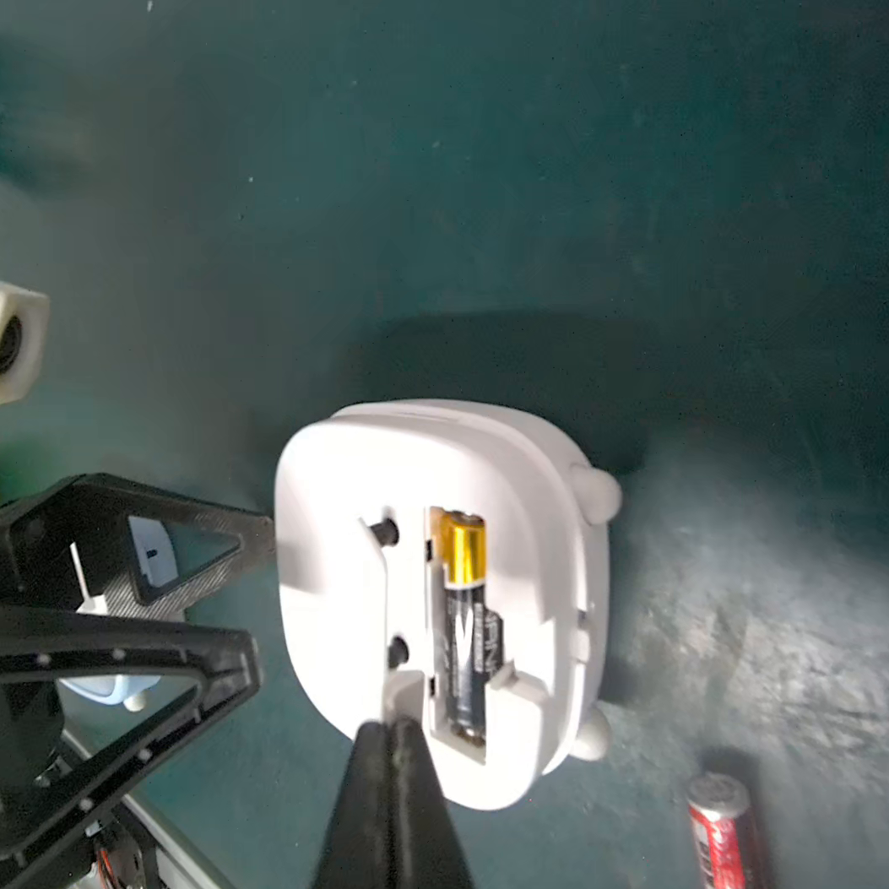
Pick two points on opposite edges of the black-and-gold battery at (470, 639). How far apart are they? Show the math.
Real span ≈ 5.4 cm
Endpoints: (470, 515), (471, 743)
Span in the image = sqrt((471 - 470)^2 + (743 - 515)^2) = 228 px
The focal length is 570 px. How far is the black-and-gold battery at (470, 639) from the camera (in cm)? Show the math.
Distance = focal length * real span / span in the image = 570 * 5.4 / 228 = 13.5 cm
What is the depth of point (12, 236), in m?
0.39
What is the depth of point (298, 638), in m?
0.19
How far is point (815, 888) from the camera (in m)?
0.13
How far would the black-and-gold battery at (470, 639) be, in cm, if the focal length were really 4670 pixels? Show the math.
Distance = focal length * real span / span in the image = 4670 * 5.4 / 228 = 110.6 cm
